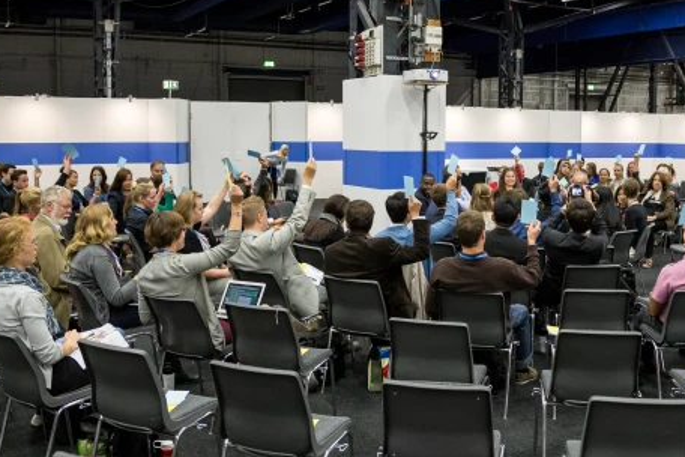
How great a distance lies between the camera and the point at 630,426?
2664 mm

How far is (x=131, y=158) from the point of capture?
14373mm

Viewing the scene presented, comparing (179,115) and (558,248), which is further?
(179,115)

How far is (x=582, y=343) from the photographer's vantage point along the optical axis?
139 inches

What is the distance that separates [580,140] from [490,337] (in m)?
13.5

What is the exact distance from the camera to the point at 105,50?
1619 cm

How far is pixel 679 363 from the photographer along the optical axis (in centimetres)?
550

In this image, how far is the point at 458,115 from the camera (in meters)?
15.3

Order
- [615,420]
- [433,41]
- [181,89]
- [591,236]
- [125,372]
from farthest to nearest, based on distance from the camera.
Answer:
[181,89] → [433,41] → [591,236] → [125,372] → [615,420]

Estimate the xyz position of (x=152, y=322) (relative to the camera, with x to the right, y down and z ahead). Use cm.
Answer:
(-119, 59, 474)

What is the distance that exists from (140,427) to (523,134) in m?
14.0

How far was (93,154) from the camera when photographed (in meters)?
14.1

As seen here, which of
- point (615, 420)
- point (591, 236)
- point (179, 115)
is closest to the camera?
point (615, 420)

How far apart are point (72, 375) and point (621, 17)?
18.1 meters

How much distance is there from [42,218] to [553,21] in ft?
53.7

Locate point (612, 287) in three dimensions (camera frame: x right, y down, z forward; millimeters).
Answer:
(2044, 452, 5252)

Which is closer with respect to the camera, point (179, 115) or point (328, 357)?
point (328, 357)

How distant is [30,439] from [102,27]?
13.5 metres

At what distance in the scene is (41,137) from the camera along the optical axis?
13747mm

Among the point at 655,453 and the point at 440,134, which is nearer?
the point at 655,453

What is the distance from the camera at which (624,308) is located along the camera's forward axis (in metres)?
4.46

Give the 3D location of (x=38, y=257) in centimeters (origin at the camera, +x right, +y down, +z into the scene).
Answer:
(-196, 18, 492)

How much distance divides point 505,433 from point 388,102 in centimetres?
364
